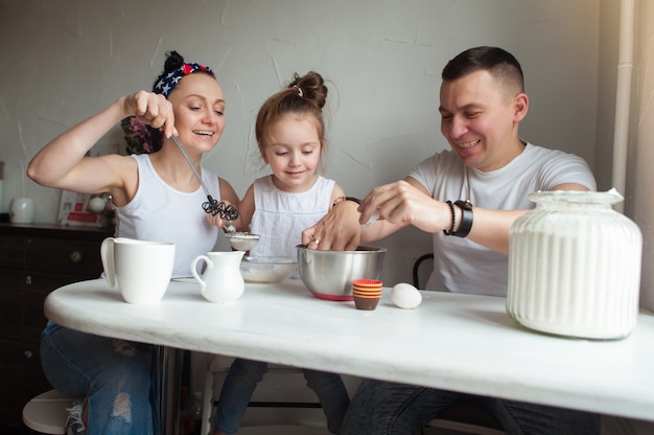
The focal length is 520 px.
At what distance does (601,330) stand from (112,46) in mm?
2342

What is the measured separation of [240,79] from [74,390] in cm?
136

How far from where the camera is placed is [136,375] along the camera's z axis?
109cm

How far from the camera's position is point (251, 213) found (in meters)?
1.77

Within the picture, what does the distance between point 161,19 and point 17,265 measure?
1.22 m

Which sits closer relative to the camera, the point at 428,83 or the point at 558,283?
the point at 558,283

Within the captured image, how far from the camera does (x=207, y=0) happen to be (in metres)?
2.16

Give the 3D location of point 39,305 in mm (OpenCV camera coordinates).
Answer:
(-1182, 362, 2121)

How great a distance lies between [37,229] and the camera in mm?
2121

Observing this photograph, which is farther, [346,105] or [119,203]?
[346,105]

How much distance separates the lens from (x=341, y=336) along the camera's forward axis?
0.75 m

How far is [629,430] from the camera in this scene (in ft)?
3.67

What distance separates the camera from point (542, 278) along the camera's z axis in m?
0.77

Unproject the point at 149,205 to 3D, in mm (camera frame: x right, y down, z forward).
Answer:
(-524, -36, 1528)

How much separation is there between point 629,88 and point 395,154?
0.80 meters

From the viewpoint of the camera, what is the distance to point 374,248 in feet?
3.85

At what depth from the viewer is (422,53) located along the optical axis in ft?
6.07

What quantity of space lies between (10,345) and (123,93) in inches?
46.6

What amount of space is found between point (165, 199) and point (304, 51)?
2.80 feet

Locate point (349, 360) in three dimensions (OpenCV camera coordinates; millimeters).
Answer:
(29, 185, 671)

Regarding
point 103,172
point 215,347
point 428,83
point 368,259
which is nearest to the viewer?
point 215,347

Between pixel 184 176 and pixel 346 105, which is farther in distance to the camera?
pixel 346 105

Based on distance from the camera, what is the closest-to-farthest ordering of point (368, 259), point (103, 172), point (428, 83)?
1. point (368, 259)
2. point (103, 172)
3. point (428, 83)
